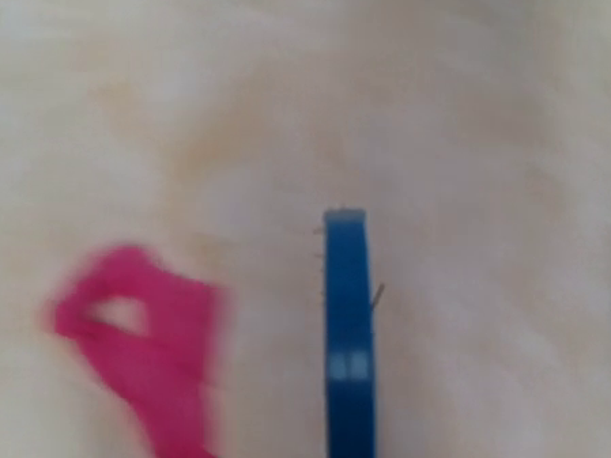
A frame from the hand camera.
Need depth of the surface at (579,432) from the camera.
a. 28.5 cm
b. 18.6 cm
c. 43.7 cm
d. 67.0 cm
a
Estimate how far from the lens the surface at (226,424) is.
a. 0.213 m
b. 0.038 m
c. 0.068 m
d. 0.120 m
a
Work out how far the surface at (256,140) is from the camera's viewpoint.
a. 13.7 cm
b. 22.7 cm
b
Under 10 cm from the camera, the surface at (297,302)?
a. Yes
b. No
b
